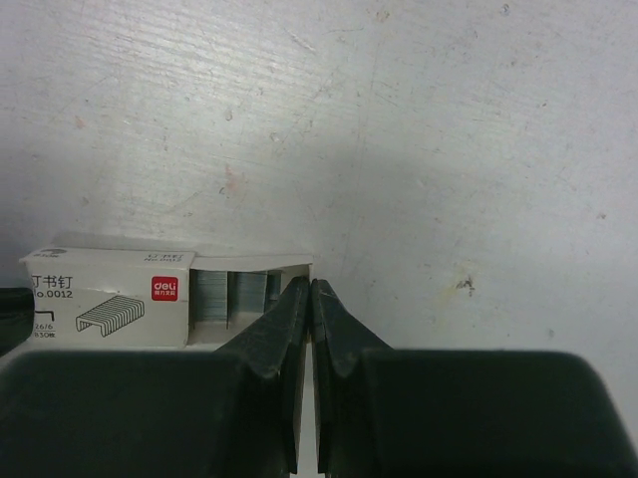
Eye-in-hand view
Relative to the camera, pixel 132,375 sits at a depth of 3 centimetres.
Along the camera's viewing axis, pixel 610,345 is 17 centimetres out.
Measured from the camera, pixel 276,257 is 15 centimetres away.
The distance between the camera and pixel 366,34 comes out to 13 centimetres.
The camera is separated from pixel 258,155 by 14 centimetres.
The distance between the lens and pixel 86,280 is 13 centimetres.
